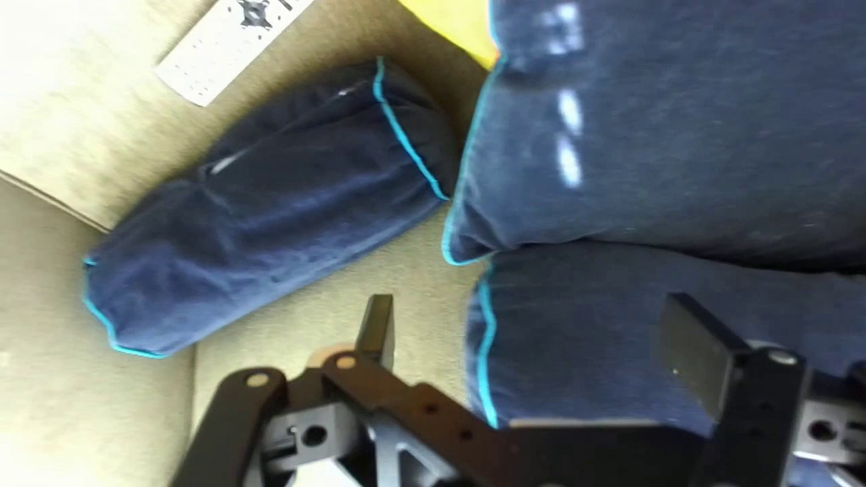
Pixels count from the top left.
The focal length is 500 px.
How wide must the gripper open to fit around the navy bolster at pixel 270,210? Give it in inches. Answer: 7.0
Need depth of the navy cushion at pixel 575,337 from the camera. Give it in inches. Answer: 11.8
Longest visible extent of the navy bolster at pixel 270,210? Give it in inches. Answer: 17.0
